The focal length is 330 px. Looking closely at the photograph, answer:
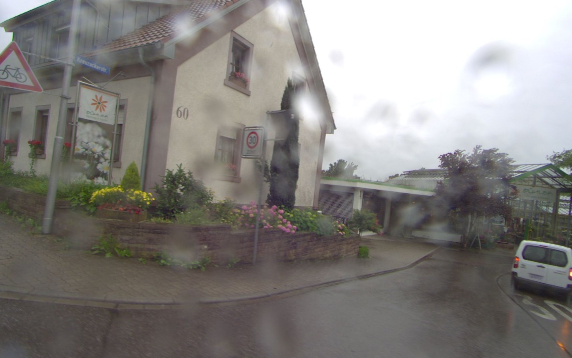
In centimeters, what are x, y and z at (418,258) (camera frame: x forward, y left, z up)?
(1579, -636, -368)

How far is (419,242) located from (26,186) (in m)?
22.4

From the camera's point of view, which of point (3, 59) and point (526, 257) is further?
point (526, 257)

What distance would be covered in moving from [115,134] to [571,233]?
3286 centimetres

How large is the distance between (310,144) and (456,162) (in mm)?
14454

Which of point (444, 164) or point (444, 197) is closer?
point (444, 197)

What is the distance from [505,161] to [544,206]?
36.8 feet

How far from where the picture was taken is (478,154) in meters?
23.1

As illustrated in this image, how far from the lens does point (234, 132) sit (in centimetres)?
1091

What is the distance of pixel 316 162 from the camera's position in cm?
1537

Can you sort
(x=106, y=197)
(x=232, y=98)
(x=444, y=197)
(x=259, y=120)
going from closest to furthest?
(x=106, y=197), (x=232, y=98), (x=259, y=120), (x=444, y=197)

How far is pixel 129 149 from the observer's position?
349 inches

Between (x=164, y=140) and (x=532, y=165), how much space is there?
1114 inches

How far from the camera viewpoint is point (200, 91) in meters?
9.38

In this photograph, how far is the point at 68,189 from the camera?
6936 millimetres

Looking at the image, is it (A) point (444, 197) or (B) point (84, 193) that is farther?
(A) point (444, 197)

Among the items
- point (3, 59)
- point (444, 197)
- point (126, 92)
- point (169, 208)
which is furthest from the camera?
point (444, 197)

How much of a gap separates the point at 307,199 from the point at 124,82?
870 centimetres

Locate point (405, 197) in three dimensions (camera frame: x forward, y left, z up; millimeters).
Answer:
(25668, -9300, -1407)

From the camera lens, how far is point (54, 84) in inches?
449

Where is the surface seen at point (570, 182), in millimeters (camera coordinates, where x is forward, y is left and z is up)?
(22478, -19345, -230)

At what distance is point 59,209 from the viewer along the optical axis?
236 inches

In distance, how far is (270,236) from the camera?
7.85m
